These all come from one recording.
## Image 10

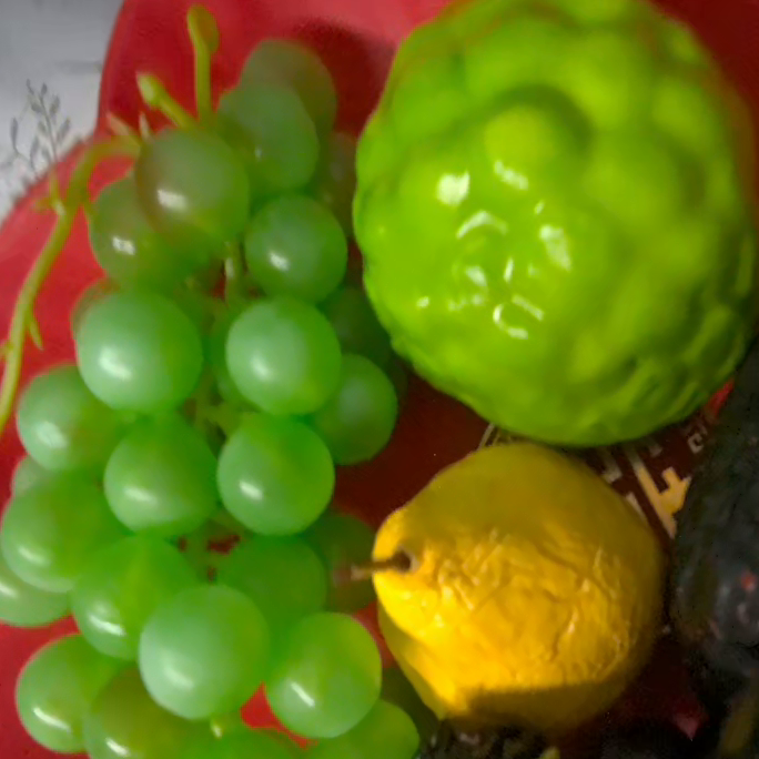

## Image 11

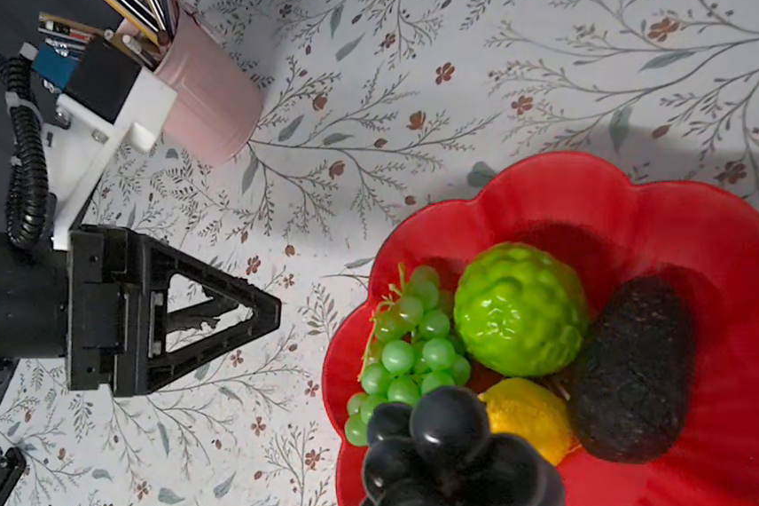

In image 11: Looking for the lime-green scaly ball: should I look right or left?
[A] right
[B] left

A

